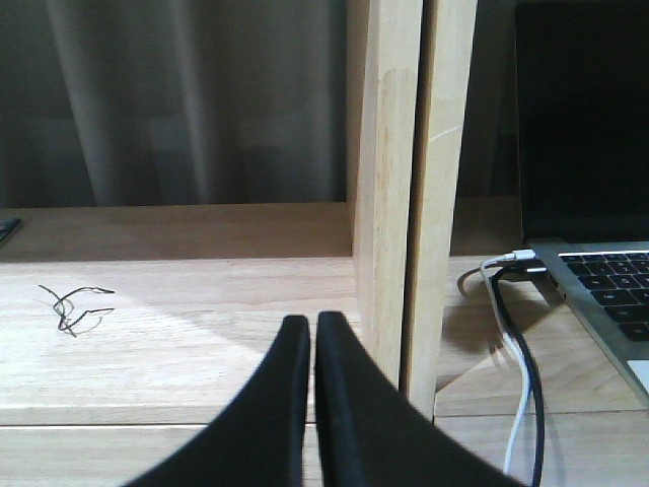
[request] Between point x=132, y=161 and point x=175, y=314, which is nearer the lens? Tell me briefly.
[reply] Closer: point x=175, y=314
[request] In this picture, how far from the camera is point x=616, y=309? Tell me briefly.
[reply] The camera is 14.6 inches from point x=616, y=309.
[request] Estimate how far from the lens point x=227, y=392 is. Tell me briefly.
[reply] It's about 12.7 inches away.
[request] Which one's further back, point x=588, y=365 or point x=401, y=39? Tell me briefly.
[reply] That would be point x=588, y=365.
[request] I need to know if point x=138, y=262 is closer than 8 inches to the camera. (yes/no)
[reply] no
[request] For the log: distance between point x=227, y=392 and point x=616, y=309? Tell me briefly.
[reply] My estimate is 11.1 inches.
